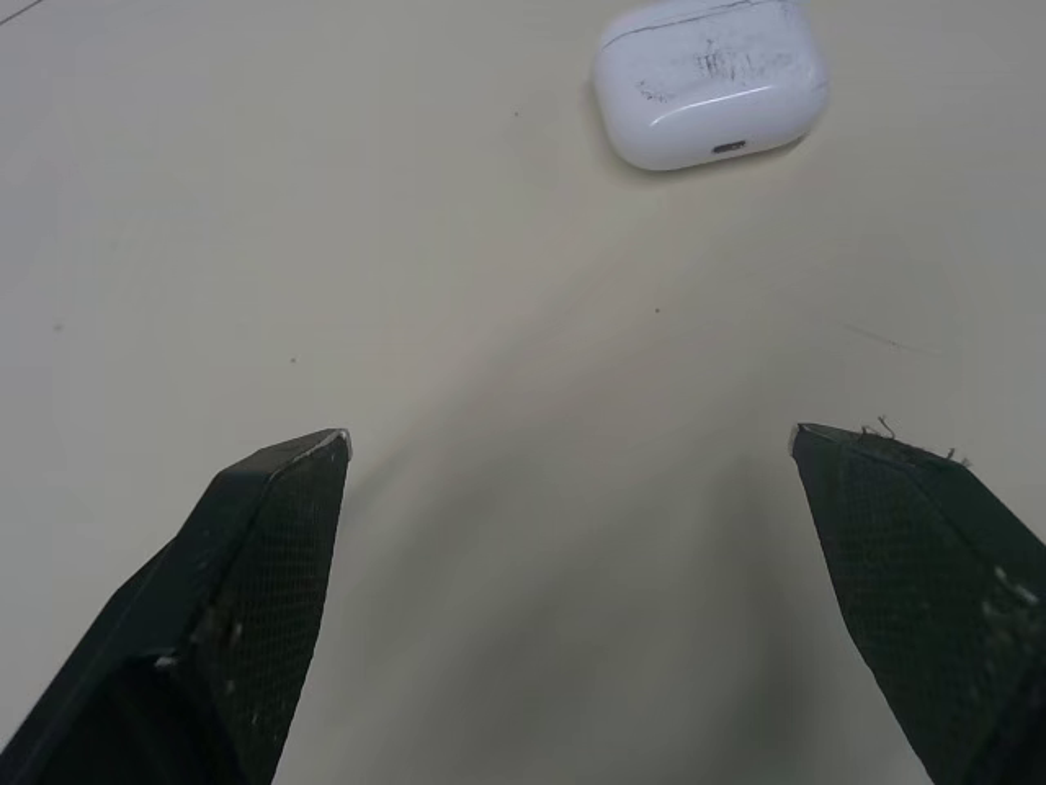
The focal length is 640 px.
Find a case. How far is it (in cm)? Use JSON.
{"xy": [711, 84], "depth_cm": 13.5}
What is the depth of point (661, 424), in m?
0.128
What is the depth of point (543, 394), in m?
0.135
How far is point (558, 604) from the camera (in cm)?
11.1
